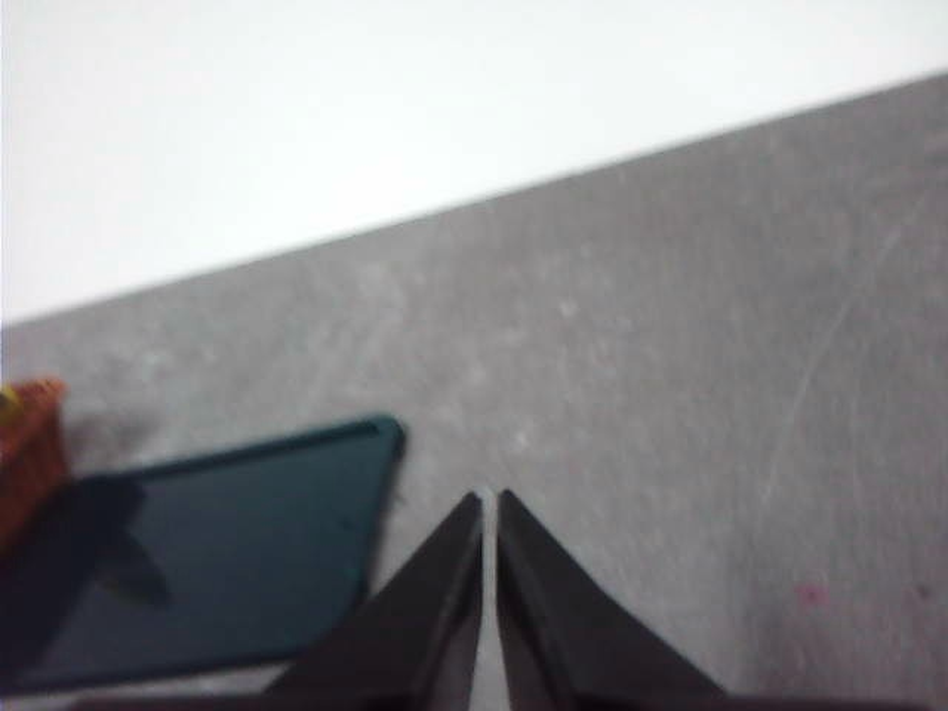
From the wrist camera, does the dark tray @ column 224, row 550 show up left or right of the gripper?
Easy: left.

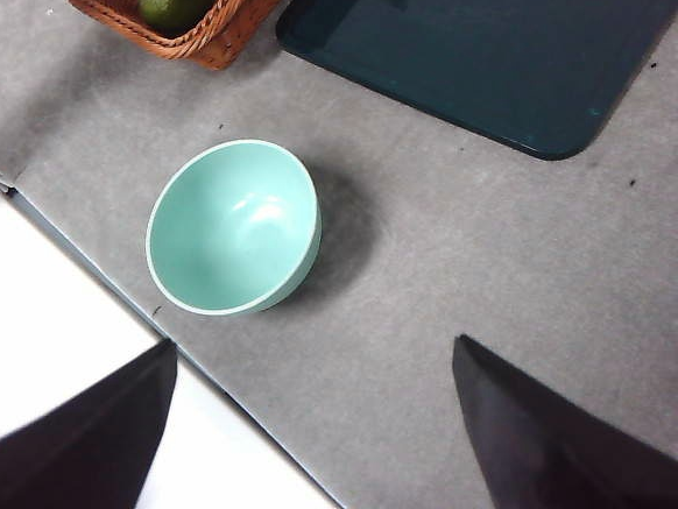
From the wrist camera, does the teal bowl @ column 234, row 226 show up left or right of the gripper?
Easy: left.

